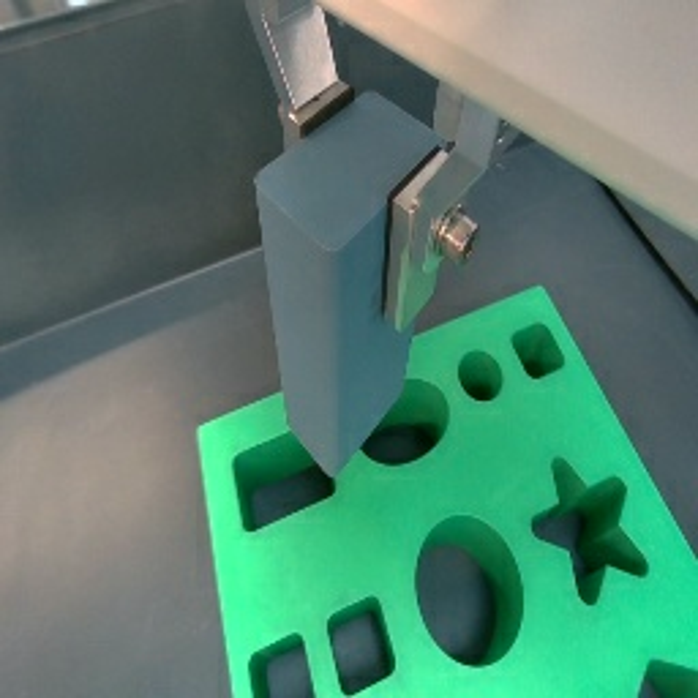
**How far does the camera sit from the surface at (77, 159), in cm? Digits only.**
28.4

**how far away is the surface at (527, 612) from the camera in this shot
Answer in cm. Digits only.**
20.4

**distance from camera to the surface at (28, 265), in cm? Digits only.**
30.9

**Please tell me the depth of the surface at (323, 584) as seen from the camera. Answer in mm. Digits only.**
212

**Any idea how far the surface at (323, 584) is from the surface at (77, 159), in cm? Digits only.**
26.0

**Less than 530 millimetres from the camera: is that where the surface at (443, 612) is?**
yes

